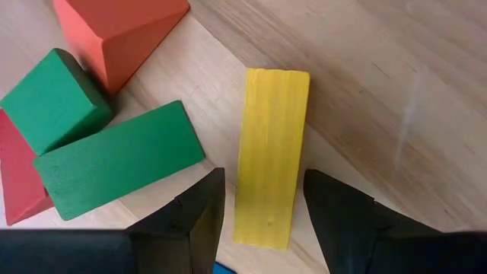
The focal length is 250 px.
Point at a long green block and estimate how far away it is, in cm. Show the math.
Location: (100, 167)
Edge pixels: (48, 190), (192, 126)
Size in pixels = sqrt((192 - 48)^2 + (190 - 126)^2) = 158 px
Real size ≈ 6.3 cm
Distance = focal length * real size / size in pixels = 250 * 6.3 / 158 = 10.0 cm
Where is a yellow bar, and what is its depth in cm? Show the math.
Location: (278, 87)
Edge pixels: (261, 245), (279, 70)
Size in pixels = sqrt((279 - 261)^2 + (245 - 70)^2) = 176 px
Real size ≈ 6.6 cm
Distance = focal length * real size / size in pixels = 250 * 6.6 / 176 = 9.4 cm
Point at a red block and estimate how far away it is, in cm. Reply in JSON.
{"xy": [27, 200], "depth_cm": 10.2}
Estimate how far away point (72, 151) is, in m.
0.098
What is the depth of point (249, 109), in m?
0.088
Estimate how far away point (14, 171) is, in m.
0.102
